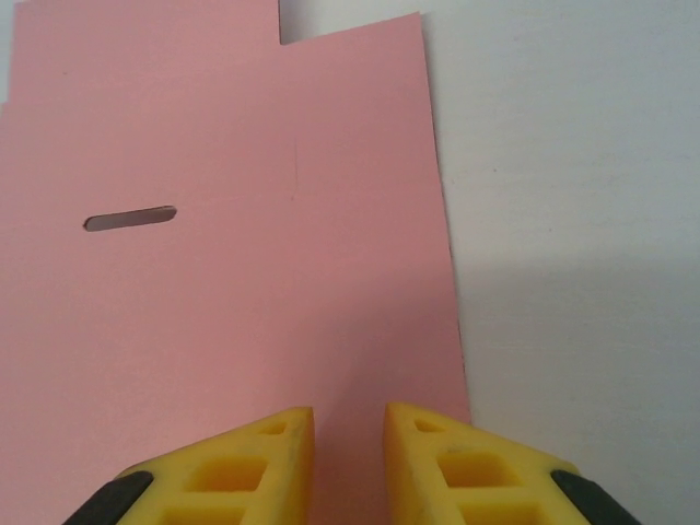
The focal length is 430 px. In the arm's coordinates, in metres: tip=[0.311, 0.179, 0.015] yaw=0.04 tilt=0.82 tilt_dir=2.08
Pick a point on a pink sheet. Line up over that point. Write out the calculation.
Pink sheet: at (295, 284)
Going straight down, the gripper lands at: (357, 424)
Offset right in the image ≈ -0.015 m
Offset up in the image ≈ 0.033 m
Image right, in the arm's axes = (cos(yaw), sin(yaw)) = (cos(0.04), sin(0.04)) = (0.999, 0.040)
Image up, in the arm's axes = (-sin(yaw), cos(yaw)) = (-0.040, 0.999)
Move = offset right × image right + offset up × image up = -0.015 × (0.999, 0.040) + 0.033 × (-0.040, 0.999) = (-0.016, 0.032) m
New position = tip + move = (0.311, 0.179) + (-0.016, 0.032) = (0.295, 0.211) m
Distance to move = √((-0.016)² + 0.032²) = 0.036 m
Lined up before moving (within 0.02 m)? 0.036 ≥ 0.02, so no
